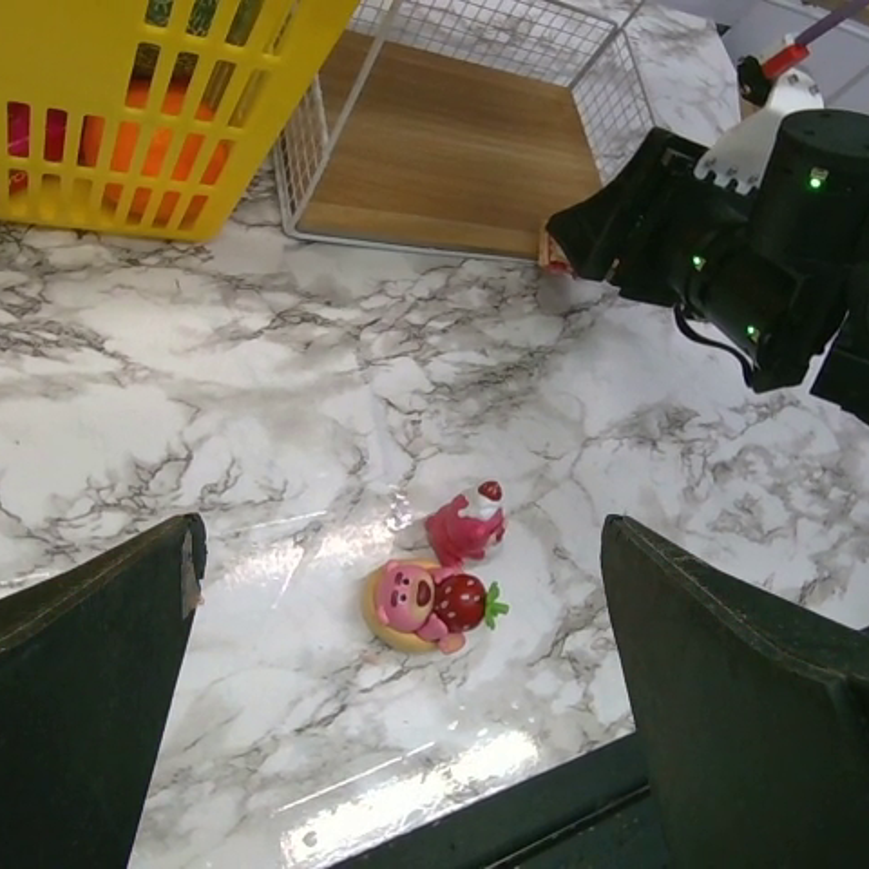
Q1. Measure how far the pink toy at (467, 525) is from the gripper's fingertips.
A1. 26 centimetres

